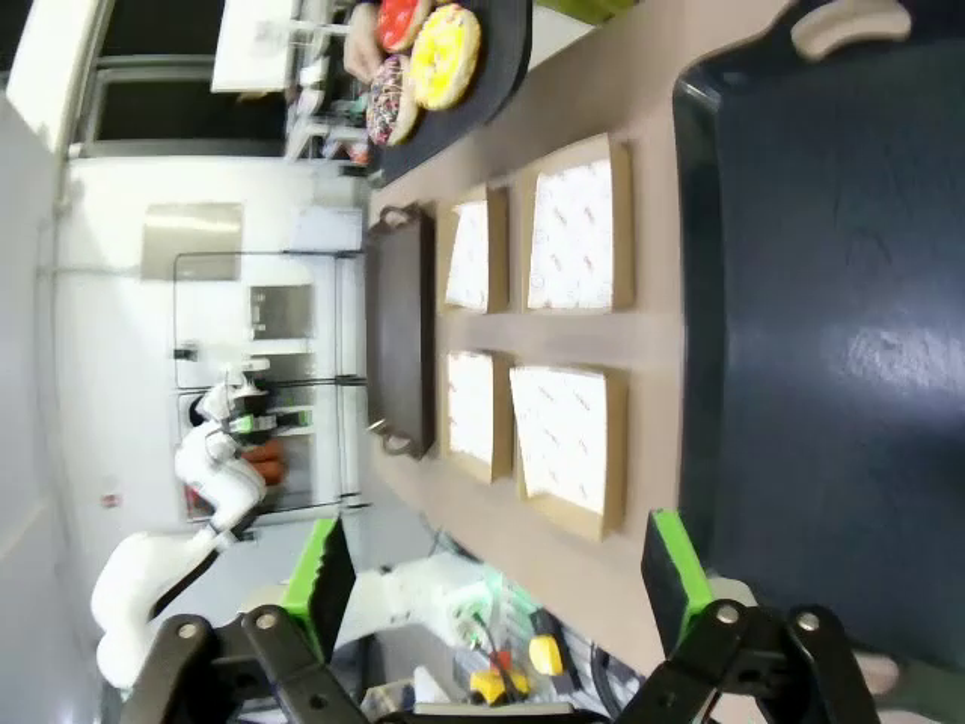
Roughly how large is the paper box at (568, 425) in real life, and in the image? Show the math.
Actual span: about 15.2 cm
Endpoints: (568, 368), (568, 530)
Span in pixels = 530 - 368 = 162 px
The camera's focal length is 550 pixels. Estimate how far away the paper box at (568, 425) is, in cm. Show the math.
Depth = focal length * actual span / span in pixels = 550 * 15.2 / 162 = 51.6 cm
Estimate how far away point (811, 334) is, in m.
0.290
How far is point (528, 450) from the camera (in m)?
0.544
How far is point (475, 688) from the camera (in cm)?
88.7
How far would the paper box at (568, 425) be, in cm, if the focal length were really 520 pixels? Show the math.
Depth = focal length * actual span / span in pixels = 520 * 15.2 / 162 = 48.8 cm
